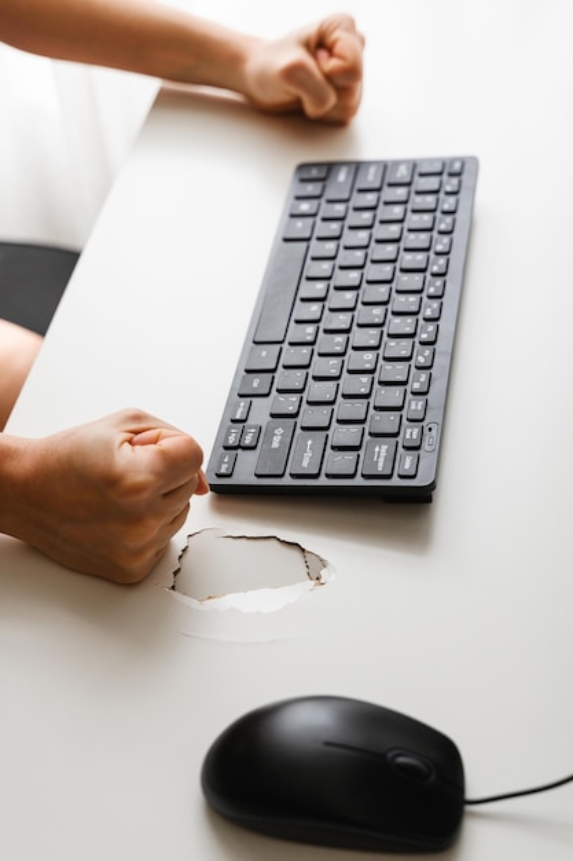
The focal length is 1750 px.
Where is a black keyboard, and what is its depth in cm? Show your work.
Position in the image: (351, 333)
Edge pixels: (298, 493), (408, 160)
Span in pixels = sqrt((408 - 298)^2 + (493 - 160)^2) = 351 px
Physical span ≈ 20.0 cm
Depth = focal length * physical span / span in pixels = 1750 * 20.0 / 351 = 99.7 cm
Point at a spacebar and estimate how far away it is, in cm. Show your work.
Position in the image: (281, 292)
Edge pixels: (267, 343), (293, 242)
Span in pixels = sqrt((293 - 267)^2 + (343 - 242)^2) = 104 px
Physical span ≈ 6.2 cm
Depth = focal length * physical span / span in pixels = 1750 * 6.2 / 104 = 104.3 cm
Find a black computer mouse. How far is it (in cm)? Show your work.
Position in the image: (337, 776)
Edge pixels: (205, 759), (463, 792)
Span in pixels = sqrt((463 - 205)^2 + (792 - 759)^2) = 260 px
Physical span ≈ 11.8 cm
Depth = focal length * physical span / span in pixels = 1750 * 11.8 / 260 = 79.4 cm
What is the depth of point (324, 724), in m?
0.801
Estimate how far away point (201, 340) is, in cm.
103.5
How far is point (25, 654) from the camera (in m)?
0.890
